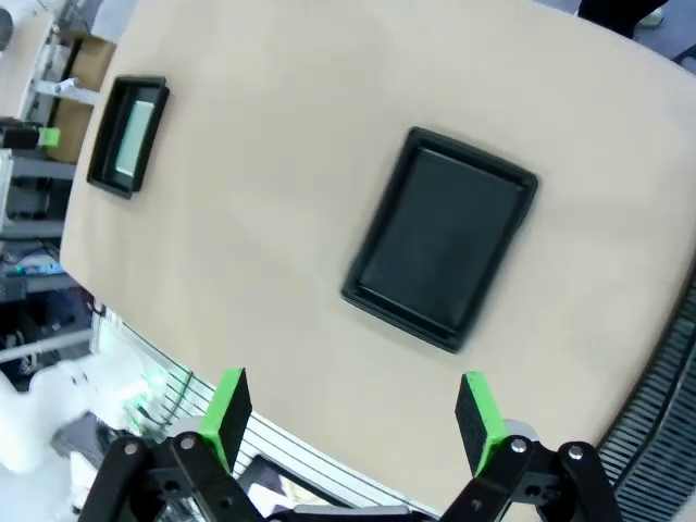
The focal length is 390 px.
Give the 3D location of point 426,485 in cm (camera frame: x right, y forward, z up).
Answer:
(9.6, 41.5, -26.0)

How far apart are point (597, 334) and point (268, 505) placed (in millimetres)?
577

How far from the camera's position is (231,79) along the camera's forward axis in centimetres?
46.4

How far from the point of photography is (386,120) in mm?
401

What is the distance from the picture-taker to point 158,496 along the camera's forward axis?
87 millimetres

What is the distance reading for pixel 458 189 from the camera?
1.249 ft

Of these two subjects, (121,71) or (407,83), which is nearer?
(407,83)

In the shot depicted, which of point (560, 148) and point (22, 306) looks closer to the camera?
point (560, 148)

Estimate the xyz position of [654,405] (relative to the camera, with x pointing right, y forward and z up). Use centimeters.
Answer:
(32.6, 30.4, -14.3)

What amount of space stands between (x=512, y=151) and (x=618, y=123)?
4.98 inches

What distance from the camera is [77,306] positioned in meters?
1.98

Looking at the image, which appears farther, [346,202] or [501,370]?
[346,202]

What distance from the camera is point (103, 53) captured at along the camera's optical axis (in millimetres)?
1288

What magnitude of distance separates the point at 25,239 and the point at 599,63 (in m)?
2.01

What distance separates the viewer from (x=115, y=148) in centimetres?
54.7

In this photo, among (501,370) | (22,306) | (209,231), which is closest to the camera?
(501,370)

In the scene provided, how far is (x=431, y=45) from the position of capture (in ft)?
1.23

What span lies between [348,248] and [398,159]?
0.375ft

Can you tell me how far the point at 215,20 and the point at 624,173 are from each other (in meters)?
0.57

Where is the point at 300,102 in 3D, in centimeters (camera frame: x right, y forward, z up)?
(-5.6, 43.2, 20.1)

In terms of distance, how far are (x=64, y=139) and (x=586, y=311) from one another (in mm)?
1991

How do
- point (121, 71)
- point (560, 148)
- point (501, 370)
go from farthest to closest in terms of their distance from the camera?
point (121, 71), point (501, 370), point (560, 148)

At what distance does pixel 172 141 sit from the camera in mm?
505
